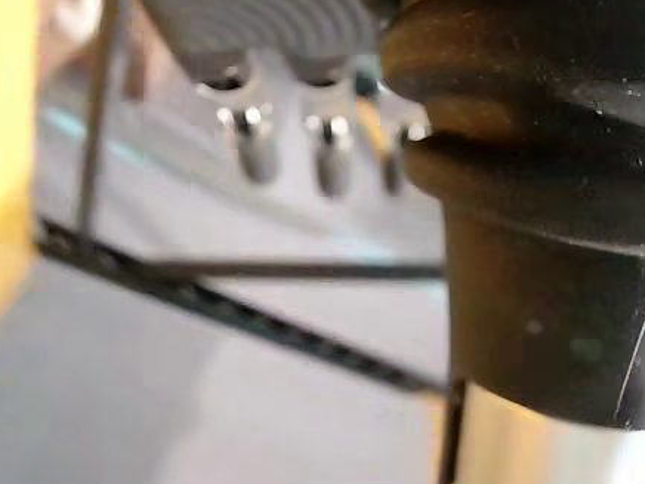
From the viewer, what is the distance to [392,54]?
8.1cm

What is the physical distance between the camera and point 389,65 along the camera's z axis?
0.082 metres

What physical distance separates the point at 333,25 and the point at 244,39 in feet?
0.070

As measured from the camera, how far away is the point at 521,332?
0.074 meters

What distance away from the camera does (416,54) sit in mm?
75

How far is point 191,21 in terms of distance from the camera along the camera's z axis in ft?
0.359

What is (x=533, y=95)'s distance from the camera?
61 mm

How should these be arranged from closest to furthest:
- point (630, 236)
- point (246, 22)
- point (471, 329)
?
point (630, 236) < point (471, 329) < point (246, 22)

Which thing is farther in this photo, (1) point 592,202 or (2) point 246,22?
(2) point 246,22

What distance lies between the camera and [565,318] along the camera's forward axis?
0.226 feet

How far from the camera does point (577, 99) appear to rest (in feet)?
0.193

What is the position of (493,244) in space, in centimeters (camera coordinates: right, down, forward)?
(2.8, 0.1, 7.3)

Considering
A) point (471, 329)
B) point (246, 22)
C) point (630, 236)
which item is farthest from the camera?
point (246, 22)

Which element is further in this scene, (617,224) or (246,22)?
(246,22)

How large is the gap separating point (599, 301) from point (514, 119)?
30mm

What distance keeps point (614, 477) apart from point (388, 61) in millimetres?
85

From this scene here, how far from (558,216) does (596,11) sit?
0.025 meters

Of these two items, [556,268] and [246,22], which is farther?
[246,22]

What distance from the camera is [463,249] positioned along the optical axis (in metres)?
0.079

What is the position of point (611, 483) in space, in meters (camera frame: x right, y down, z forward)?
(0.053, 0.044, 0.076)

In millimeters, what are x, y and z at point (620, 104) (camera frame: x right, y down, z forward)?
(38, -17, 57)

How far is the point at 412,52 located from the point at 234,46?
54 mm
